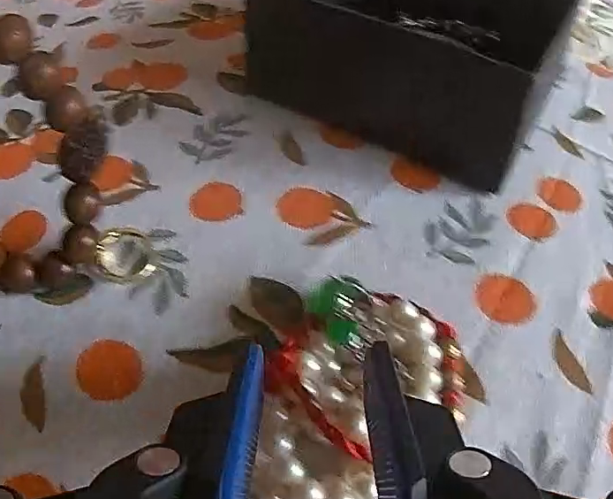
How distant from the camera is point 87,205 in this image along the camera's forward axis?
158mm

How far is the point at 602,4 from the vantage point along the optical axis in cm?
103.8

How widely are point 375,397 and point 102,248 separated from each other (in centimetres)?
12.2

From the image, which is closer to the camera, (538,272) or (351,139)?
(538,272)

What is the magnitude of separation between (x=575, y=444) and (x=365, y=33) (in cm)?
15.9

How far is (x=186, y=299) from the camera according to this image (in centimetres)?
17.2

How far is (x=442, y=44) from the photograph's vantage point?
176 mm

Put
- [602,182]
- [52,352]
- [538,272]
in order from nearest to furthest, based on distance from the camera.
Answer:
[52,352]
[538,272]
[602,182]

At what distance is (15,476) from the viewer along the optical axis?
0.128 metres

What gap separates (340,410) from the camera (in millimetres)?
132

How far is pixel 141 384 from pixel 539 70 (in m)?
0.163

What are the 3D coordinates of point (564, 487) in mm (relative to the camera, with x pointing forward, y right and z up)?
(131, 73, -68)

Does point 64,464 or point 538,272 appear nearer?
point 64,464

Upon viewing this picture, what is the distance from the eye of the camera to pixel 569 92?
26.8cm

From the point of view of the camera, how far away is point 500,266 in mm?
185

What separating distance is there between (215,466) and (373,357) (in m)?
0.046

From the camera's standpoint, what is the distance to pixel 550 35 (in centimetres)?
25.2

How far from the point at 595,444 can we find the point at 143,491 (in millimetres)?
132

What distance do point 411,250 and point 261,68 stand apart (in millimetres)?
109

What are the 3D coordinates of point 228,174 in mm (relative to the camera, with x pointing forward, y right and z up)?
(211, -31, 29)

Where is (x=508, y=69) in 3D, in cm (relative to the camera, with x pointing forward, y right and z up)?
(16.8, 6.8, 6.0)

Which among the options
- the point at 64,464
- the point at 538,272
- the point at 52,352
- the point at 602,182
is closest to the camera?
the point at 64,464
